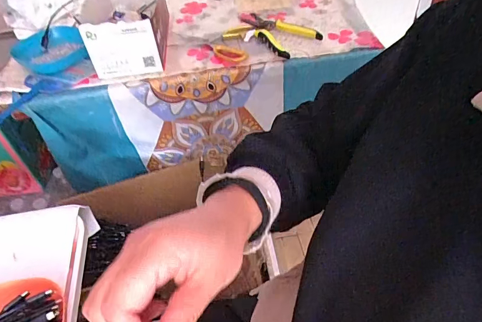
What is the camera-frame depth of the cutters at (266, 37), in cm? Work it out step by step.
Opposite edges: (238, 17), (322, 39)
Physical size across the view ≈ 17.1 cm
Apparent size = sqrt((322 - 238)^2 + (39 - 17)^2) = 87 px
Focal length ≈ 360 px
Depth = focal length * physical size / apparent size = 360 * 17.1 / 87 = 70.8 cm
